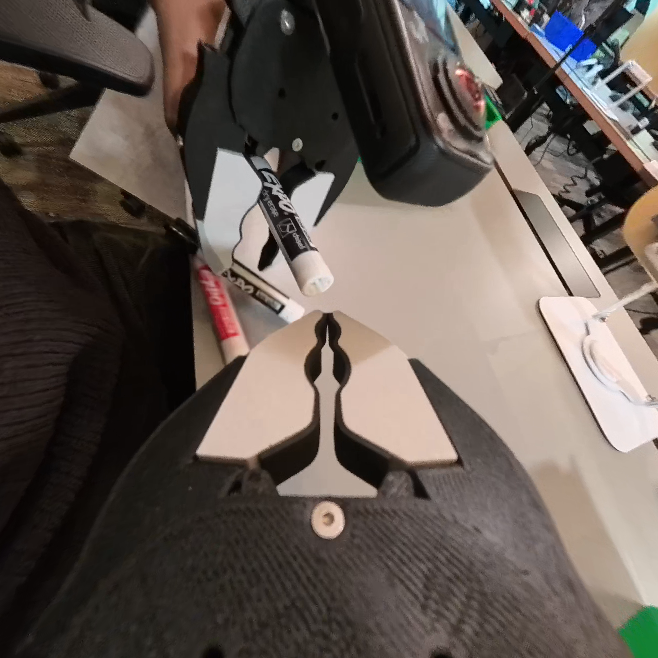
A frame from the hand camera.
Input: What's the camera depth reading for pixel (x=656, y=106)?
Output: ~141.3 cm
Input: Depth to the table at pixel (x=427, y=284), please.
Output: ~34.1 cm
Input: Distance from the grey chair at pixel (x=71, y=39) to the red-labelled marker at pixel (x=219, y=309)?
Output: ~24.5 cm
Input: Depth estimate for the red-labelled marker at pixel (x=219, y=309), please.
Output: ~21.1 cm
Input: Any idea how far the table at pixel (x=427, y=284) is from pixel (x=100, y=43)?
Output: ~37.9 cm
